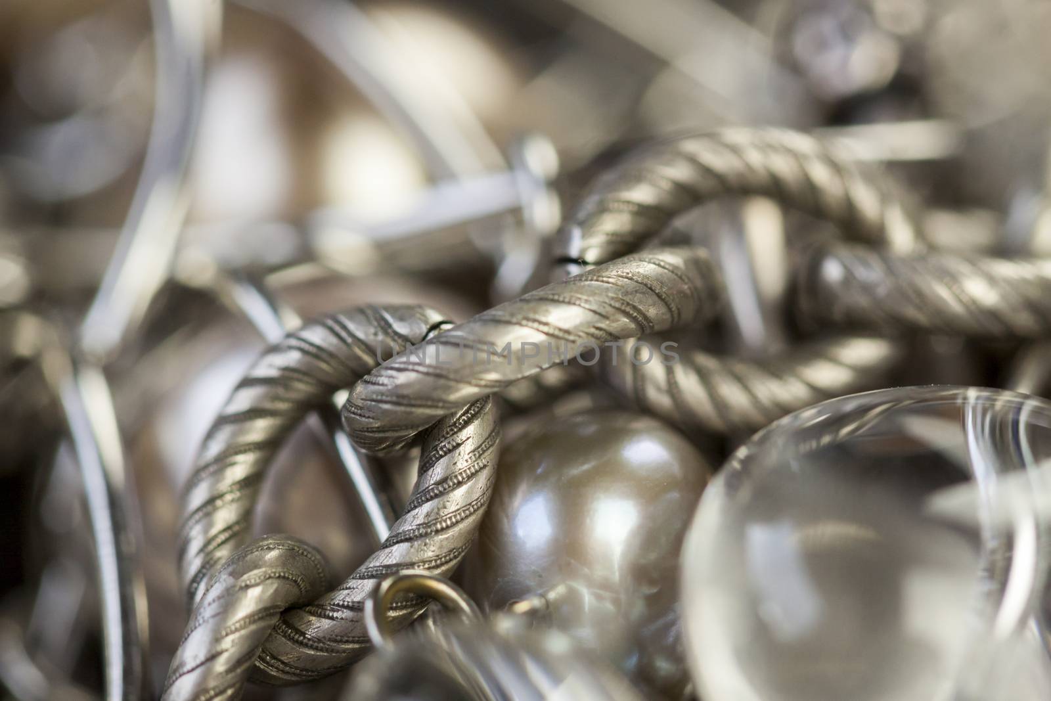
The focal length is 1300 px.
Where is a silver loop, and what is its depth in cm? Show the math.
Location: (262, 436)
Opposite edges: (268, 682), (394, 307)
Size in the image = √((394 − 268)² + (682 − 307)²) = 396 px
Physical size ≈ 1.4 cm
Depth = focal length × physical size ÷ size in the image = 1300 × 1.4 ÷ 396 = 4.6 cm
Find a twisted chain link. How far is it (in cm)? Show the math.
Location: (703, 182)
Opposite edges: (716, 131), (770, 422)
Size in the image = √((770 − 716)² + (422 − 131)²) = 296 px
Physical size ≈ 1.2 cm
Depth = focal length × physical size ÷ size in the image = 1300 × 1.2 ÷ 296 = 5.3 cm
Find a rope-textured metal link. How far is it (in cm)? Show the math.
Location: (532, 330)
Opposite edges: (343, 418), (712, 264)
Size in the image = √((712 − 343)² + (418 − 264)²) = 400 px
Physical size ≈ 1.3 cm
Depth = focal length × physical size ÷ size in the image = 1300 × 1.3 ÷ 400 = 4.2 cm
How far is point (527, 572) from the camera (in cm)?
4.6
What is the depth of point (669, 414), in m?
0.050
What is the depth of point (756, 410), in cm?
5.0
